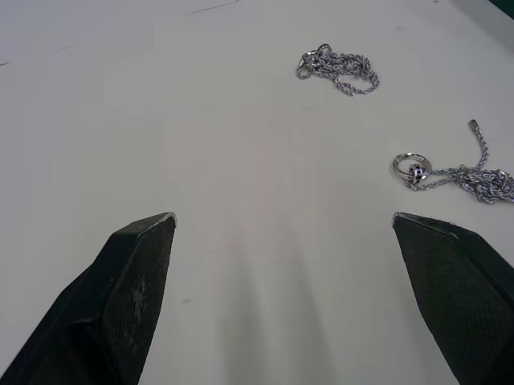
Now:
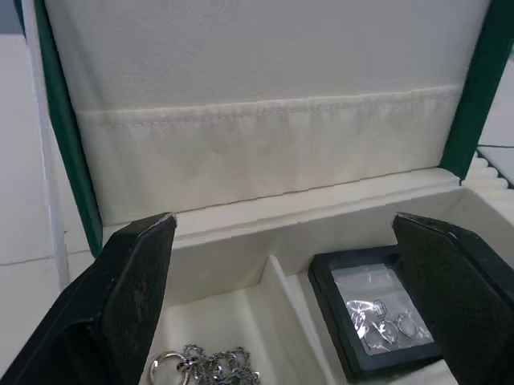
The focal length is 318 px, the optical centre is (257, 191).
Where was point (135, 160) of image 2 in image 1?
out of view
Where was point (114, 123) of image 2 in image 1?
out of view
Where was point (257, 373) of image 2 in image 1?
out of view
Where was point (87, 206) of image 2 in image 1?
out of view
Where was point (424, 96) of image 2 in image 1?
out of view
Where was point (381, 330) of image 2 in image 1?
out of view
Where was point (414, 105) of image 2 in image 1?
out of view
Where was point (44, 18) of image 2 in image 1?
out of view
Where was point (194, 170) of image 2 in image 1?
out of view
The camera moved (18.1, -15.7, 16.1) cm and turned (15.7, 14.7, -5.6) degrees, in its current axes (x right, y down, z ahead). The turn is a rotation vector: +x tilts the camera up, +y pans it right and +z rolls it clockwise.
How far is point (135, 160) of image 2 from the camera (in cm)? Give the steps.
Same point in image 1: out of view, so can't triangulate
Estimated depth ≈ 13.9 cm
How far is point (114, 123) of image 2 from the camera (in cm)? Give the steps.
Same point in image 1: out of view, so can't triangulate
Estimated depth ≈ 12.9 cm
